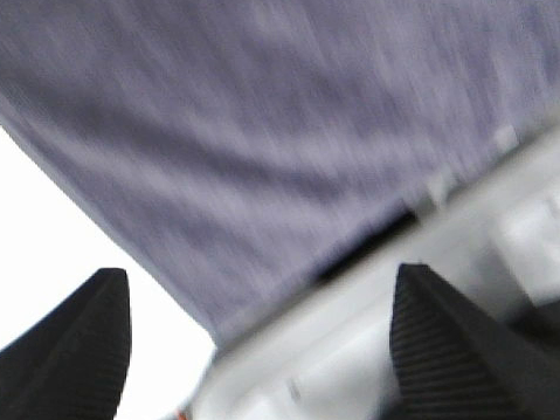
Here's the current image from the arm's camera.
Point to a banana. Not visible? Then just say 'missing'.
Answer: missing
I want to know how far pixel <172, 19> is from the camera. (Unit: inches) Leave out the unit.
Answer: 9.8
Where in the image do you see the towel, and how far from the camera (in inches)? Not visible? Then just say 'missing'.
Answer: <275, 76>, 10.6 inches
